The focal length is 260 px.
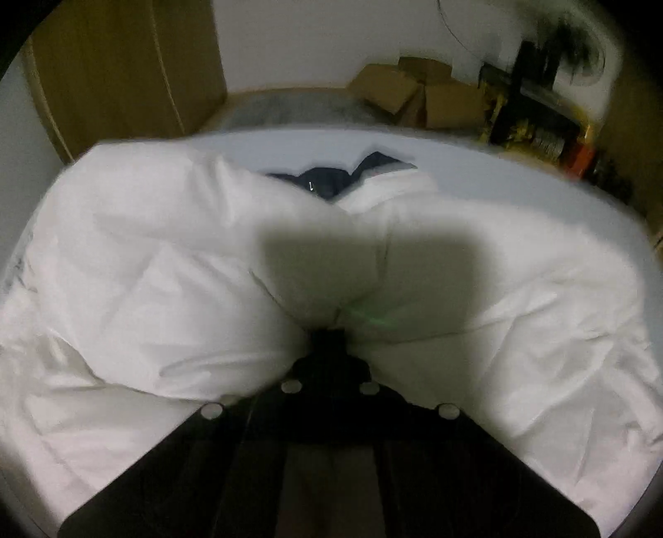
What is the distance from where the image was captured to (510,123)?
0.859 meters

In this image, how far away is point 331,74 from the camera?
1.150 m

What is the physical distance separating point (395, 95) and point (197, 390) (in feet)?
3.565

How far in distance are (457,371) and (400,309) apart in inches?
1.86

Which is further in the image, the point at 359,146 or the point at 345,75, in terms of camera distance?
the point at 345,75

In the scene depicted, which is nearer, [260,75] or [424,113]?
[424,113]

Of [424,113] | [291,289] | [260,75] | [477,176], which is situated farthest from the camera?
[260,75]

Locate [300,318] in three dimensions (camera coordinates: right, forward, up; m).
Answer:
(-0.016, 0.126, -0.023)

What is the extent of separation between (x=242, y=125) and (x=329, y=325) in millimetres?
1233

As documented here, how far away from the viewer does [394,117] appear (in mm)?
913

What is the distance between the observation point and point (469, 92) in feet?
2.728

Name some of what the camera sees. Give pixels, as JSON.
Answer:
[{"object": "white garment", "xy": [166, 257]}]

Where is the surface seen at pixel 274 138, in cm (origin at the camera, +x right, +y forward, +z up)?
(-7.1, 28.2, 16.9)

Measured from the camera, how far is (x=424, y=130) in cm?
90.8

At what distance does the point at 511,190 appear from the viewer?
0.233 meters

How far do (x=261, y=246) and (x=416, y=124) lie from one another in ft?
3.437

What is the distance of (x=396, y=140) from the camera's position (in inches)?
10.63

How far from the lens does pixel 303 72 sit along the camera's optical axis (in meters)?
1.137
